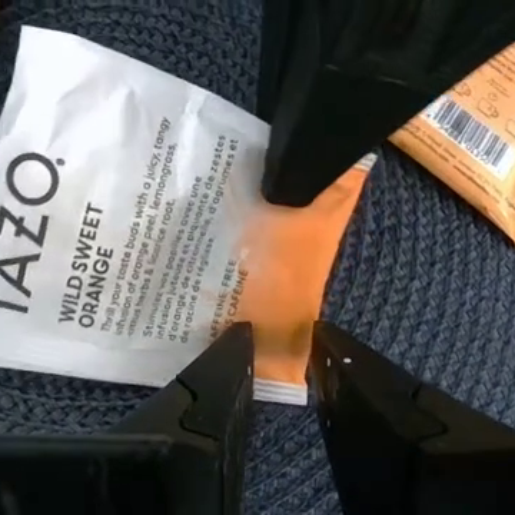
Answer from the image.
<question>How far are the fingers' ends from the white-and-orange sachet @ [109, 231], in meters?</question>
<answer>0.045</answer>
